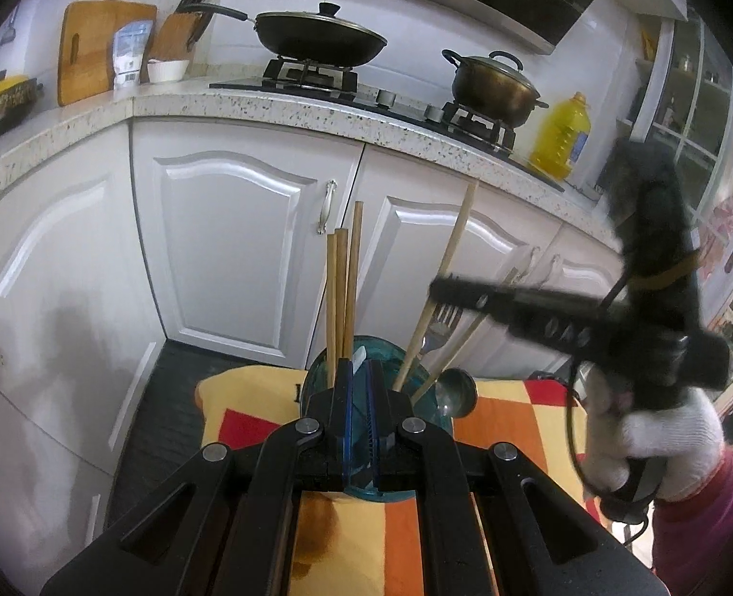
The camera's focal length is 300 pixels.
Q: What's the distance to the brass pot from the camera position (mm)? Roughly is fine. Digits only.
A: 527
Q: Tell me how far into the scene the spot at pixel (149, 297) sits, measured from the camera. [mm] Roughly is fine. Digits only.
A: 628
Q: Tell me how far into the scene the checked orange-yellow cloth at pixel (500, 417) sits, measured from the camera. [mm] Roughly is fine. Digits only.
A: 376
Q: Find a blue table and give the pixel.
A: No blue table in this image
Q: Need the farther of the spot at pixel (580, 409) and the spot at pixel (441, 433) from the camera.
A: spot at pixel (580, 409)
